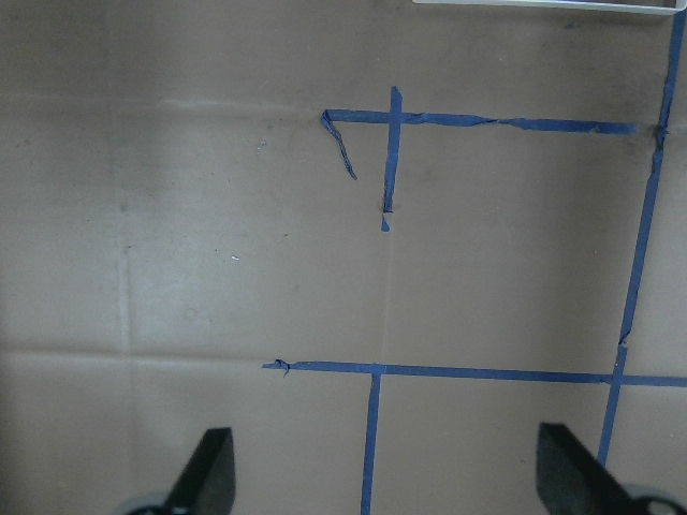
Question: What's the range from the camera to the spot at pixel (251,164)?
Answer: 45.0 cm.

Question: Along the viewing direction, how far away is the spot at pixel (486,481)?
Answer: 51.8 cm.

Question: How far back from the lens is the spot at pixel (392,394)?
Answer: 49.8 cm.

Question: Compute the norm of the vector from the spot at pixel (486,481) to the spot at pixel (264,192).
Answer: 37.1 cm.

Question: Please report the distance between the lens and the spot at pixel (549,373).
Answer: 49.2 cm.

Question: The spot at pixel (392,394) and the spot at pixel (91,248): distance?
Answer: 32.1 cm.

